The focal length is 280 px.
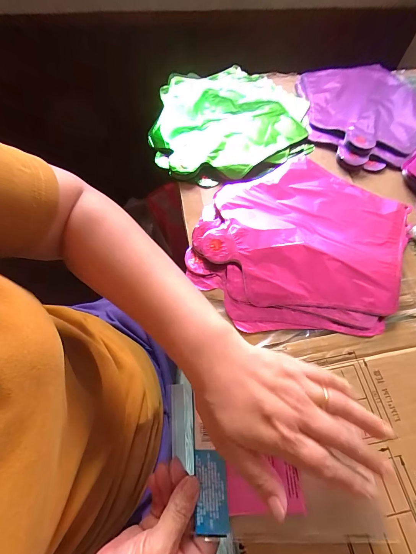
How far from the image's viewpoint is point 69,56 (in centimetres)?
59.7

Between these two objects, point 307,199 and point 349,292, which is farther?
point 307,199

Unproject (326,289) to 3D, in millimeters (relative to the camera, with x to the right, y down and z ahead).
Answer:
(133, 14, 316)

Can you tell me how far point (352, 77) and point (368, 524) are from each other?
683mm

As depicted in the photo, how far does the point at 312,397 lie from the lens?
21.6cm

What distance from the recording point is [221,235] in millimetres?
335

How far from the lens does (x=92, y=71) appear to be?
22.32 inches

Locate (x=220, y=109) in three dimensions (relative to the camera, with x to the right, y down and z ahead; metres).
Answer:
(0.021, -0.273, 0.461)

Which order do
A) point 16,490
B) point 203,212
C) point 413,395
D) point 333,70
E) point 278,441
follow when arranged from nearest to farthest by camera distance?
point 16,490
point 278,441
point 413,395
point 203,212
point 333,70

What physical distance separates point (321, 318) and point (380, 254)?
0.366ft

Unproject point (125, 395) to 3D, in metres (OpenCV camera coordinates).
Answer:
(-0.096, 0.137, 0.328)

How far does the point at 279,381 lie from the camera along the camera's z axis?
21.6 cm

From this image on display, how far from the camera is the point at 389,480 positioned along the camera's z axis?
0.813 ft

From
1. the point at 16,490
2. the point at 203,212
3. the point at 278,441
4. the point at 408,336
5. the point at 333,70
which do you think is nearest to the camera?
the point at 16,490

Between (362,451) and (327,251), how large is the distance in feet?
0.68

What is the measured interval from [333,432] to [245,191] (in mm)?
294

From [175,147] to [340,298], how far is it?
0.33 meters

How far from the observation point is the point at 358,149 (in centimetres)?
43.2

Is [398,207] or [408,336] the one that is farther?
[398,207]

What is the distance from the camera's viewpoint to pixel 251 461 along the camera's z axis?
0.658ft

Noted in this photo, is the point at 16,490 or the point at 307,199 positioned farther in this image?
the point at 307,199

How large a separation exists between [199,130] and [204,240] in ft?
0.69

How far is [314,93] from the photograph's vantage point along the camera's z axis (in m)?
0.52
